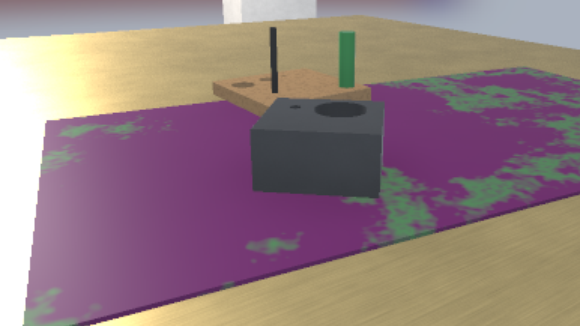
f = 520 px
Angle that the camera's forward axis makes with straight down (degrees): 68 degrees
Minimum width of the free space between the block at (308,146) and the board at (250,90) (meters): 0.064 metres
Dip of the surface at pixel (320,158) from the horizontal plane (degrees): 90 degrees
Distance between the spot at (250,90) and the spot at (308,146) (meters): 0.191 metres
